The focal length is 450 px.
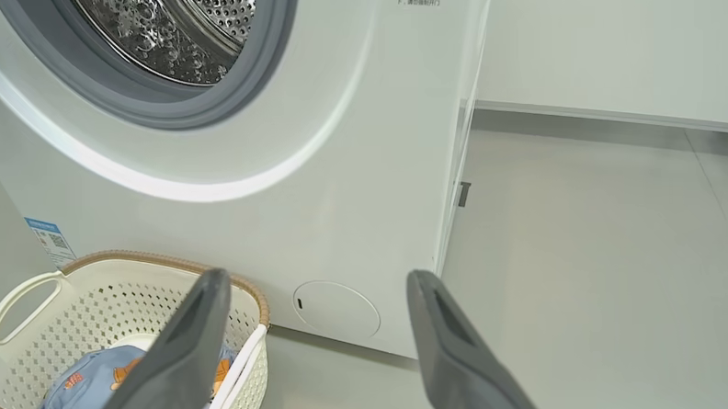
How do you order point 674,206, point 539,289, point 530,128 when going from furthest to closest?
point 530,128
point 674,206
point 539,289

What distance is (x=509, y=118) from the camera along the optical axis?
1.11 meters

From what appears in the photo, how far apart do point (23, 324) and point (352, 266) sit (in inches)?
14.62

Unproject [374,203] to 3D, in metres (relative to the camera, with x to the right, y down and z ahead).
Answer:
(0.007, -0.001, 0.415)

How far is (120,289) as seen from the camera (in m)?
0.53

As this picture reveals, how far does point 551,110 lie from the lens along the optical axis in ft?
3.27

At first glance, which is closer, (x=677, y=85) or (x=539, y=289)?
(x=539, y=289)

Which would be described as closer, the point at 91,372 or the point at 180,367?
the point at 180,367

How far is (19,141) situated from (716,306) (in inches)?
35.62

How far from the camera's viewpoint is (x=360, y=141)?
0.39 meters

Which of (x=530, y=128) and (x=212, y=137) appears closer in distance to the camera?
(x=212, y=137)

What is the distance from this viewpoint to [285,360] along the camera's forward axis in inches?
21.72

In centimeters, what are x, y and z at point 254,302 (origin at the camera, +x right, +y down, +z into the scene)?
(-11.7, 10.3, 46.0)

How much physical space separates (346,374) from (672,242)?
0.55 meters

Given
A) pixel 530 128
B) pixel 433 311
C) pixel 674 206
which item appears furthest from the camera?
pixel 530 128

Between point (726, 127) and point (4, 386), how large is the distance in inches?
47.74

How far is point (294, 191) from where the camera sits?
0.43 m

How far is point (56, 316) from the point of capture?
1.557 ft

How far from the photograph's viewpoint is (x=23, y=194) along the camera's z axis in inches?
21.38

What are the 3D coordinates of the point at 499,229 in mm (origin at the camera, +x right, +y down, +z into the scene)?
(216, 42, 775)

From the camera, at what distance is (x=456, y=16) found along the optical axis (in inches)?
12.90

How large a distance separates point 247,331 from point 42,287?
245 millimetres

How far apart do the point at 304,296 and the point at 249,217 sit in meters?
0.12
